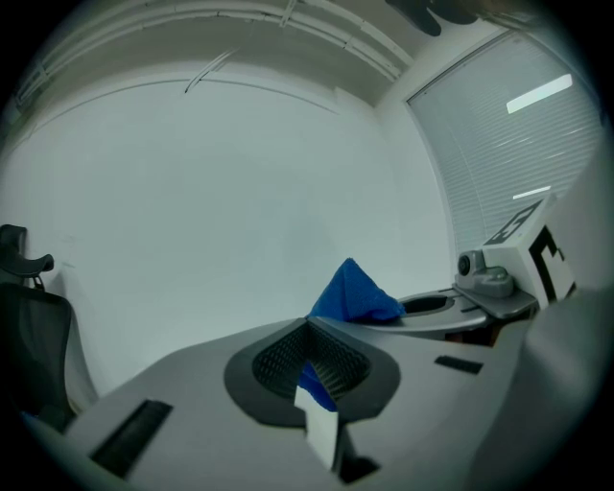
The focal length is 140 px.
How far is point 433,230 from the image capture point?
62.4 cm

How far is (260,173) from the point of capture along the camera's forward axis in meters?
0.496

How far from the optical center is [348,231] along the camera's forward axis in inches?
24.11

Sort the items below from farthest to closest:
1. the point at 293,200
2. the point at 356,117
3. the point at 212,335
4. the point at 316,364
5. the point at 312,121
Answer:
the point at 356,117, the point at 312,121, the point at 293,200, the point at 212,335, the point at 316,364

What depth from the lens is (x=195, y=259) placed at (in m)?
0.380

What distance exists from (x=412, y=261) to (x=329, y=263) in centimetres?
54.0

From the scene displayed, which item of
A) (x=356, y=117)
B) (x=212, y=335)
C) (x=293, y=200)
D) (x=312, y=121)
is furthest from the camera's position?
(x=356, y=117)

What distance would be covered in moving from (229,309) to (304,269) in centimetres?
28.1

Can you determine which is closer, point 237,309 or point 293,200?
point 237,309

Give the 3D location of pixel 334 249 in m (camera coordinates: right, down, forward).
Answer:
(0.106, 0.016, 0.571)

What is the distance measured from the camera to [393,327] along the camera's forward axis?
0.093 metres

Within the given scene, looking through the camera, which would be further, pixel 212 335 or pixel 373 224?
pixel 373 224

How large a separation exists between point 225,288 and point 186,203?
12.05 inches

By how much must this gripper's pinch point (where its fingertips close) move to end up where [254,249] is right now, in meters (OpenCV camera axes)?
(-0.181, -0.040, 0.347)

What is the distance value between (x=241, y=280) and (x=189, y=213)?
0.278 meters

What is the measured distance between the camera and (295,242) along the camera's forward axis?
51.3cm

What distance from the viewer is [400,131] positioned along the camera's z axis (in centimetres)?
77.0

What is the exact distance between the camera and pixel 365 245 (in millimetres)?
637

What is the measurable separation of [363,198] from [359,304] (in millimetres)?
683

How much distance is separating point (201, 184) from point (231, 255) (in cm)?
27.0

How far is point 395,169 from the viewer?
0.831 metres

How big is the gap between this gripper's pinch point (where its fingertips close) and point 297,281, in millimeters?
395

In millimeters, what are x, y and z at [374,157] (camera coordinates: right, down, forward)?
(419, -554, 781)

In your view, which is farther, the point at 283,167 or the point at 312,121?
the point at 312,121

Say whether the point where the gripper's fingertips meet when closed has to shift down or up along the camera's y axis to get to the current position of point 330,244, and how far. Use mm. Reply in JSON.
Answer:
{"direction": "up", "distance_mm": 60}

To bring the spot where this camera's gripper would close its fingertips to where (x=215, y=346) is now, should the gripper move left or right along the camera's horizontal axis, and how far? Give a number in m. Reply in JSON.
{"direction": "left", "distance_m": 0.055}

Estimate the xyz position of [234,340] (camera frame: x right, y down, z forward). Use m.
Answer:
(-0.041, 0.053, 0.067)
